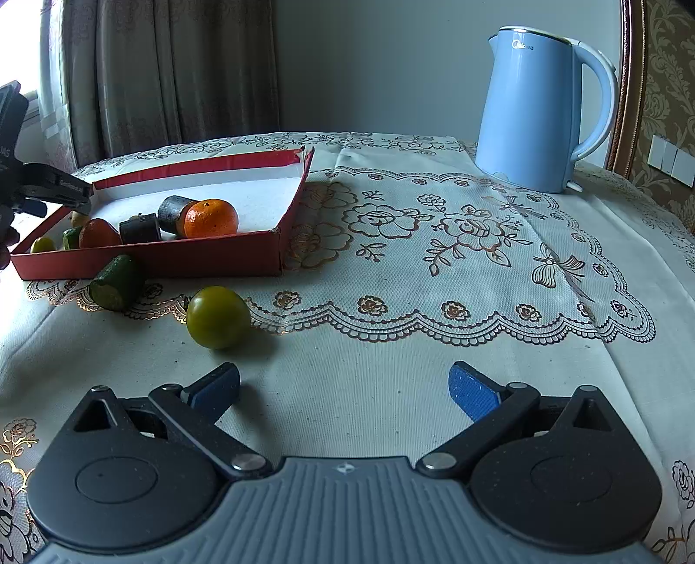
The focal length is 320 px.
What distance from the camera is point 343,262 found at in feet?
0.754

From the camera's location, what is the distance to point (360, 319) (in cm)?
18.6

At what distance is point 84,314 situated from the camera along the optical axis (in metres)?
0.185

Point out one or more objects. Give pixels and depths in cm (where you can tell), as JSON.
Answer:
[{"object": "reddish fruit", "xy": [99, 234], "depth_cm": 20.3}, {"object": "green fruit", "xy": [218, 317], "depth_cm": 15.4}, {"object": "light blue electric kettle", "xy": [539, 108], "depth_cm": 31.5}, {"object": "shallow red box", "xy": [173, 260], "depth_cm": 20.2}, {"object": "floral lace tablecloth", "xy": [434, 242]}]

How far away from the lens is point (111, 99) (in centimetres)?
57.5

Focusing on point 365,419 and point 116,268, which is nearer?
point 365,419

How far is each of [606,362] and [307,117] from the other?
1272 millimetres

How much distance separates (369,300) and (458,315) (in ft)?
0.183

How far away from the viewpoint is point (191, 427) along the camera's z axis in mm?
67

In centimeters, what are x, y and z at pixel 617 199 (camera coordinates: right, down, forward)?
(45.7, -15.0, 38.5)

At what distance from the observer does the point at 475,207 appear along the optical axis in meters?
0.313

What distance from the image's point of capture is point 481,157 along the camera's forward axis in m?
0.418

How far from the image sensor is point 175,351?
0.542ft

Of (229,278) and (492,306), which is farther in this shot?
(229,278)

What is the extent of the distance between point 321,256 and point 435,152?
1.103 ft

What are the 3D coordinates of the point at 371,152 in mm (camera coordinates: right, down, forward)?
(41, -206, 457)

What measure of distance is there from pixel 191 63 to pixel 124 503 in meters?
1.116

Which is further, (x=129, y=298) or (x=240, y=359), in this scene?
(x=129, y=298)
